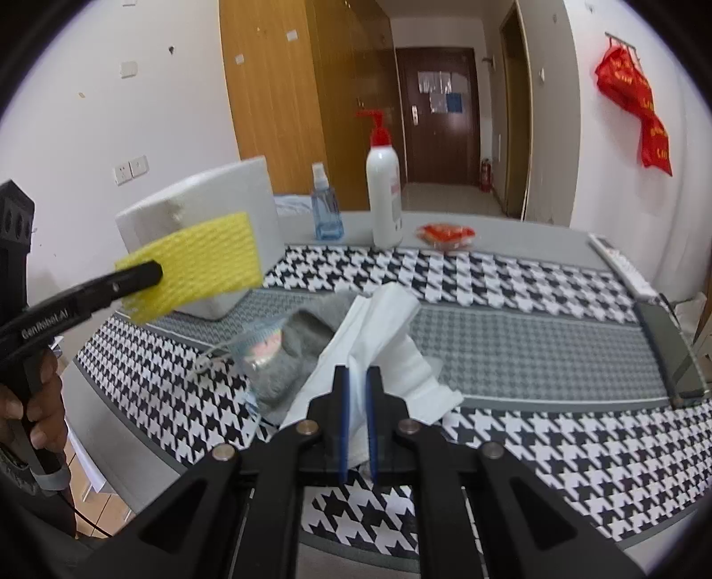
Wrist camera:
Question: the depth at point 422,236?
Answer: 41cm.

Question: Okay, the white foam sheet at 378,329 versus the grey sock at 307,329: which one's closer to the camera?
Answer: The white foam sheet.

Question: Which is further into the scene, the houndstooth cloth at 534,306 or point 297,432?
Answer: The houndstooth cloth at 534,306.

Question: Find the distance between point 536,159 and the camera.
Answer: 136cm.

